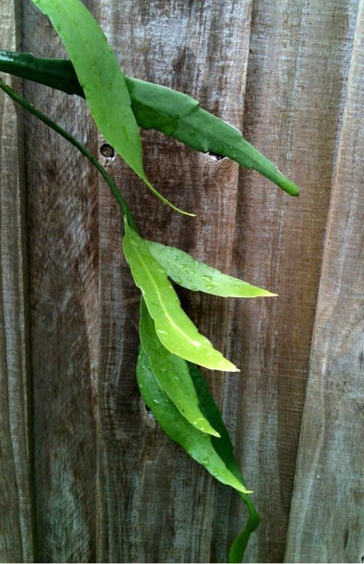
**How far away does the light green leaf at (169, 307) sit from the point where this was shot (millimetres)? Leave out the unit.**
489

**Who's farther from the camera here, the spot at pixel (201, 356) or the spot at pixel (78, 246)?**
spot at pixel (78, 246)

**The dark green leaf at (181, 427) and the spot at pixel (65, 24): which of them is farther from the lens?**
dark green leaf at (181, 427)

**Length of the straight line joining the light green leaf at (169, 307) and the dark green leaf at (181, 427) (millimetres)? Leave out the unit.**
158

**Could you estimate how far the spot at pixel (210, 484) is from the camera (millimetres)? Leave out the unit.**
685

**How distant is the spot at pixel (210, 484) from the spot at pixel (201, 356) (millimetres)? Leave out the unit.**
277

